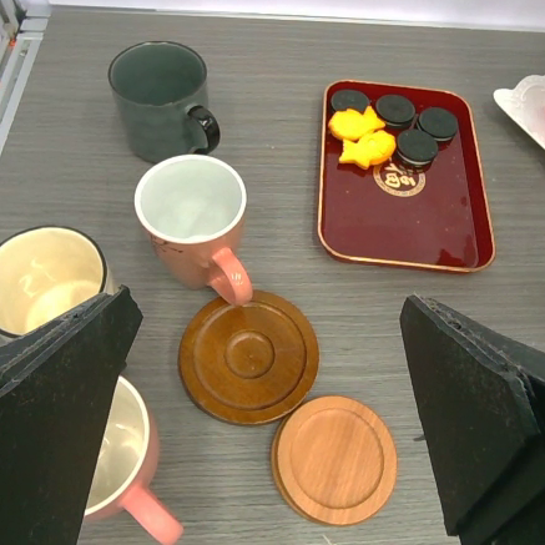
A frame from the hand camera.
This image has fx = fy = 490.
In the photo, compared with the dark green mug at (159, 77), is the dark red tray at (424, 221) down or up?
down
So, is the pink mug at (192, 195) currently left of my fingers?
yes
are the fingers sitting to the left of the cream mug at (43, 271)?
no
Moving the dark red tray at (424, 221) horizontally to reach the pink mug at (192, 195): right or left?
left
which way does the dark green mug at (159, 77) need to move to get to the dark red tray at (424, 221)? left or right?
right
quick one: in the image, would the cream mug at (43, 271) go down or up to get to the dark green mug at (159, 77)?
up
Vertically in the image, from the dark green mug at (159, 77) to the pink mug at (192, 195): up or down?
down
